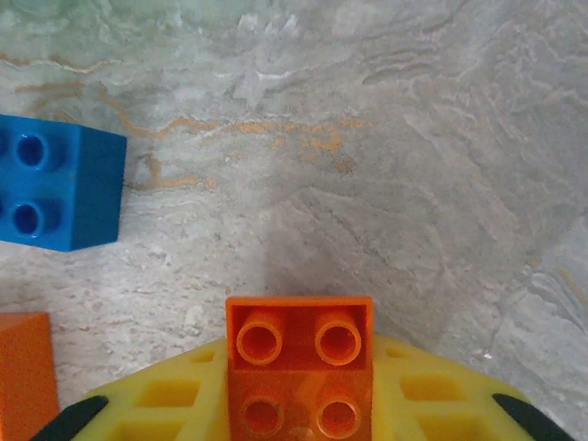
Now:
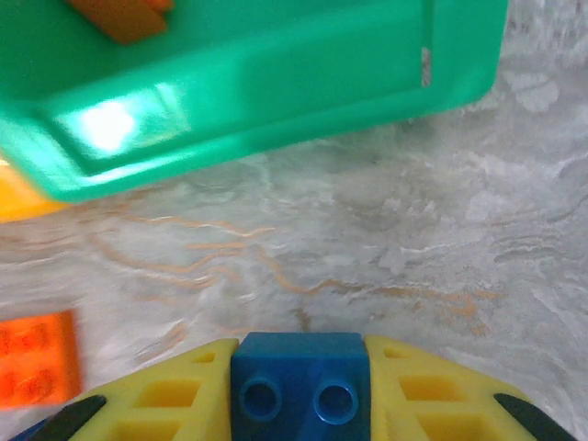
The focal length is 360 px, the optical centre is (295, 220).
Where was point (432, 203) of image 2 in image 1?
[293, 17]
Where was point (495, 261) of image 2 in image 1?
[364, 83]
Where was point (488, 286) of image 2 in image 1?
[356, 113]
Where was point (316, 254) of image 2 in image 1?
[164, 88]
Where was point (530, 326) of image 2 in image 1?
[401, 157]
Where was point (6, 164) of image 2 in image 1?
out of view
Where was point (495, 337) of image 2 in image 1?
[363, 173]
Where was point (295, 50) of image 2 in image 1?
out of view
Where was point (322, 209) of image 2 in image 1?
[169, 32]
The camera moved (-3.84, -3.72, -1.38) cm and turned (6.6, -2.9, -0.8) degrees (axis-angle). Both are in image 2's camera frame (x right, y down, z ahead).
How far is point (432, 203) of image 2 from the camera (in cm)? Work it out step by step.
In image 1: (293, 17)
Lens distortion: small
Corrected for the turn = (293, 17) rotated by (-6.6, 2.9, 0.8) degrees = (313, 68)
Shift in y = 68 − 203 = -135 px
Pixels from centre = 68 − 220 = -152 px
Depth = (focal length × move down − pixels from centre × move ahead) / shift = (360 × (-3.72) − (-152) × (-1.38)) / (-135) = (-1339.2 − 209.76) / (-135) = -1548.96 / (-135) = 11.5 cm
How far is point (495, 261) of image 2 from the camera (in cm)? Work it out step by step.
In image 1: (364, 83)
Lens distortion: small
Corrected for the turn = (364, 83) rotated by (-6.6, 2.9, 0.8) degrees = (382, 129)
Shift in y = 129 − 261 = -132 px
Pixels from centre = 129 − 220 = -91 px
Depth = (focal length × move down − pixels from centre × move ahead) / shift = (360 × (-3.72) − (-91) × (-1.38)) / (-132) = (-1339.2 − 125.58) / (-132) = -1464.78 / (-132) = 11.1 cm
